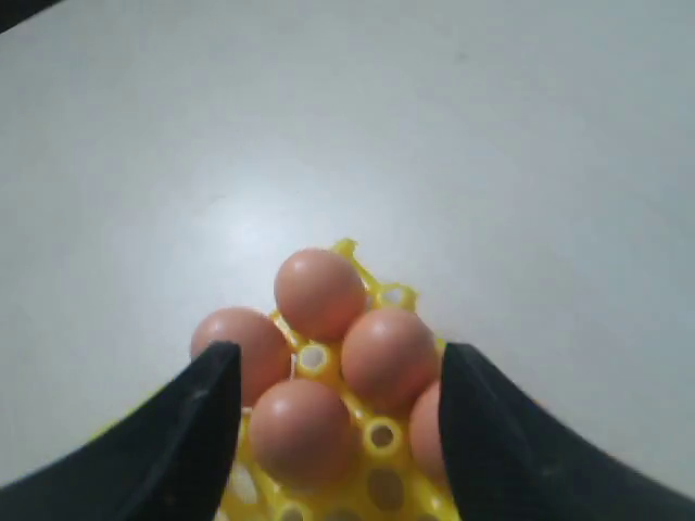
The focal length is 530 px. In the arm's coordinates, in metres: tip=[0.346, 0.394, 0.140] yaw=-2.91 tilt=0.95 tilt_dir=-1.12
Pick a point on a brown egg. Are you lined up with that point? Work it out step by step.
Brown egg: at (319, 288)
Going straight down, the gripper lands at: (418, 461)
Error right in the picture ≈ -0.038 m
Error up in the picture ≈ 0.072 m
Picture right, in the arm's axes = (cos(yaw), sin(yaw)) = (cos(-2.91), sin(-2.91)) = (-0.973, -0.230)
Picture up, in the arm's axes = (-sin(yaw), cos(yaw)) = (0.230, -0.973)
Move = error right * picture right + error up * picture up = -0.038 * (-0.973, -0.230) + 0.072 * (0.230, -0.973) = (0.054, -0.061) m
Goal = tip + move = (0.346, 0.394) + (0.054, -0.061) = (0.400, 0.333) m
Distance to move = sqrt(0.054^2 + (-0.061)^2) = 0.081 m
Lined up (within 0.02 m)? 0.081 >= 0.02, so no
